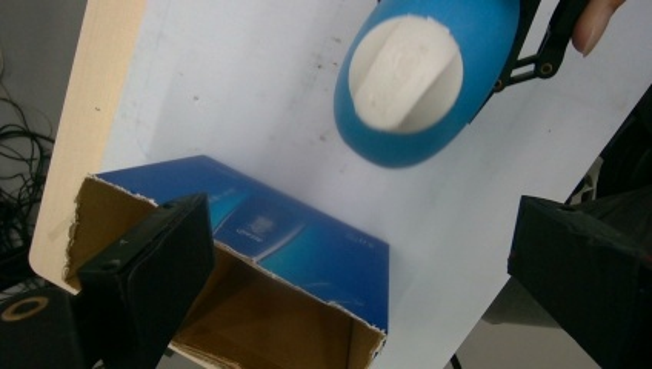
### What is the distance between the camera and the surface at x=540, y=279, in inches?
3.3 inches

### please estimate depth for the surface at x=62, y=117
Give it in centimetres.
44.1 centimetres

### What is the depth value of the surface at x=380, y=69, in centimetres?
8.8 centimetres

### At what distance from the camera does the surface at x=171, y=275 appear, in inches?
2.9 inches

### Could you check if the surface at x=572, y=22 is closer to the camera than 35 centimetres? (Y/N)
Y

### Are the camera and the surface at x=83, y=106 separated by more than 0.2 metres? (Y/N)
Y

